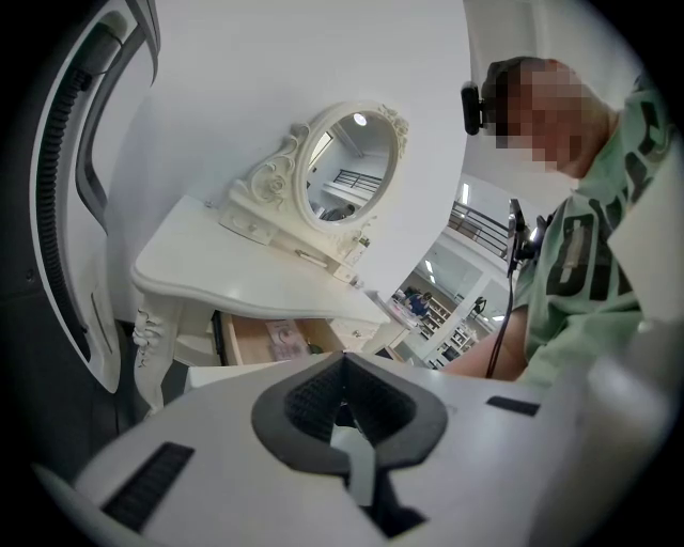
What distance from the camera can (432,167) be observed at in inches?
39.33

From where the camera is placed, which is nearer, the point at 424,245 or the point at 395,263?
the point at 395,263

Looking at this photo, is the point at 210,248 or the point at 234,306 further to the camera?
the point at 210,248

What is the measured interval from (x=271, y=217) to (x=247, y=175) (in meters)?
0.188

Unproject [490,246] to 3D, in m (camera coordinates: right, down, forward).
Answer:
(3.653, -0.667, 3.131)

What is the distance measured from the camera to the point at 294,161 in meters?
0.497

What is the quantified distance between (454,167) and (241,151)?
70.52 inches

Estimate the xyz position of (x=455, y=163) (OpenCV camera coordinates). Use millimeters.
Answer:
(1121, -1080, 1212)

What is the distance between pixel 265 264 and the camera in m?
0.411

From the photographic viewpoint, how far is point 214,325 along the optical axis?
25.7cm

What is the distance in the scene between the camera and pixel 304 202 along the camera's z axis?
2.014ft

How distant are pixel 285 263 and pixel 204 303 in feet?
1.133

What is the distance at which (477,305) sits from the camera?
2925 mm

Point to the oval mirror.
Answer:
[350,172]

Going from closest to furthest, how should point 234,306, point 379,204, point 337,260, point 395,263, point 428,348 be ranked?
1. point 234,306
2. point 337,260
3. point 379,204
4. point 395,263
5. point 428,348

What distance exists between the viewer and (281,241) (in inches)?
23.87

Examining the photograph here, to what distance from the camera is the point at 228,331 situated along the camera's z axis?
23.4cm

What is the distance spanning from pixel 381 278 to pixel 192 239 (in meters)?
1.468
